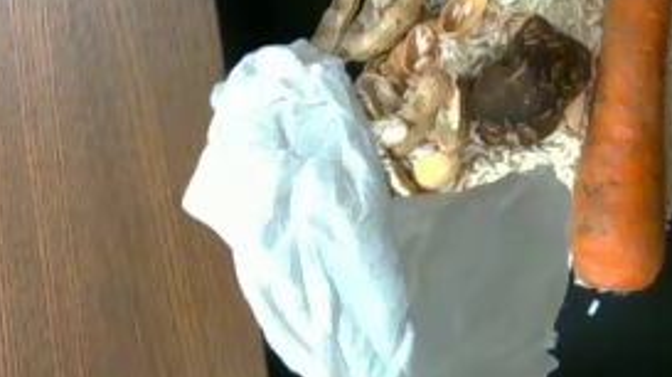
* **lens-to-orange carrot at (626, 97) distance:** 0.25 m
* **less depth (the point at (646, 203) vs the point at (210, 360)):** the point at (646, 203)
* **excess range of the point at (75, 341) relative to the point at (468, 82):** 0.06 m
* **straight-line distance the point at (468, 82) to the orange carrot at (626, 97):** 0.05 m
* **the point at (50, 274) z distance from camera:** 0.32 m
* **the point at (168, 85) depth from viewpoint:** 0.31 m
